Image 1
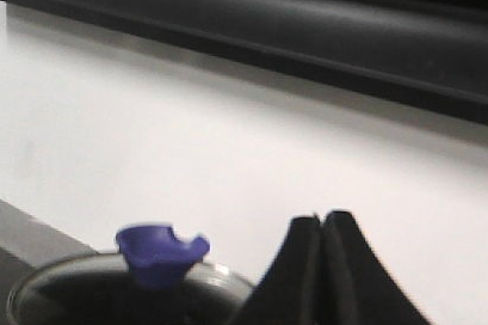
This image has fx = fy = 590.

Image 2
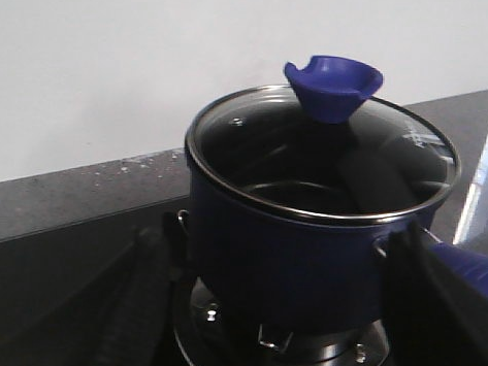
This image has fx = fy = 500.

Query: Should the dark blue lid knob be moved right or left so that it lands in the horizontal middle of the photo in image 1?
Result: right
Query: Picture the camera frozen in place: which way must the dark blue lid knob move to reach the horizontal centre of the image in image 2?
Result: left
